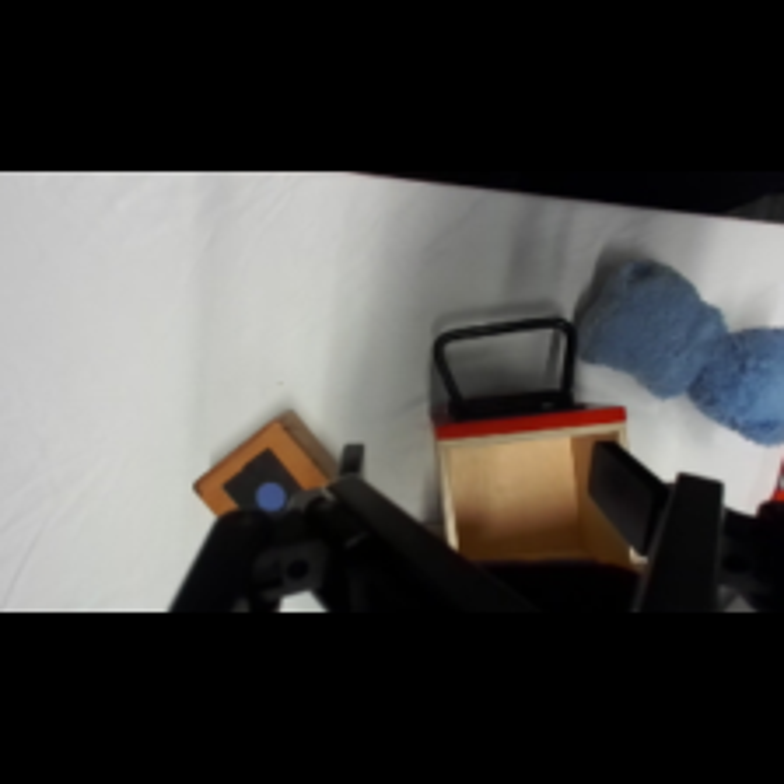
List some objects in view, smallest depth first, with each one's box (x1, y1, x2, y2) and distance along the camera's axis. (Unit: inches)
- blue fluffy ball: [690, 329, 784, 444], 10.9 in
- blue fluffy ball: [581, 262, 728, 399], 11.3 in
- orange wooden block: [196, 413, 336, 518], 12.6 in

